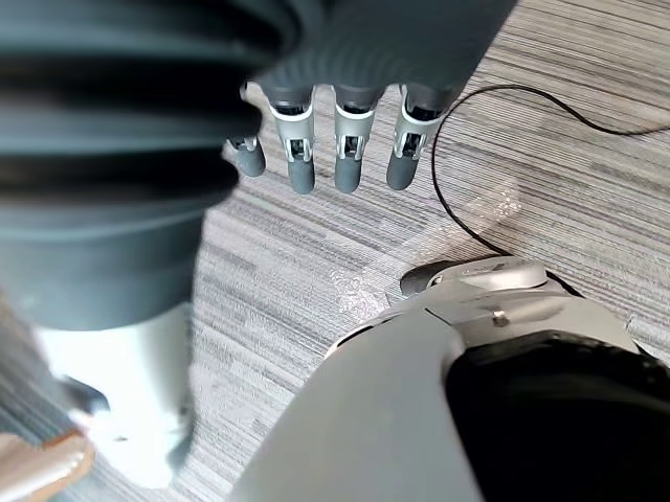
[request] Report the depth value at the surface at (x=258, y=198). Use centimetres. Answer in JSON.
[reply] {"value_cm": 65.5}
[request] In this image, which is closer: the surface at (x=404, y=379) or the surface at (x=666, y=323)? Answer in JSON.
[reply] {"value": "surface at (x=404, y=379)"}
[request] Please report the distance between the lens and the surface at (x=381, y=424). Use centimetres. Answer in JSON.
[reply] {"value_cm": 9.7}
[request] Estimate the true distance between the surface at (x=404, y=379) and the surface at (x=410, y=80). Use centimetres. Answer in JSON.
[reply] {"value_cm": 9.5}
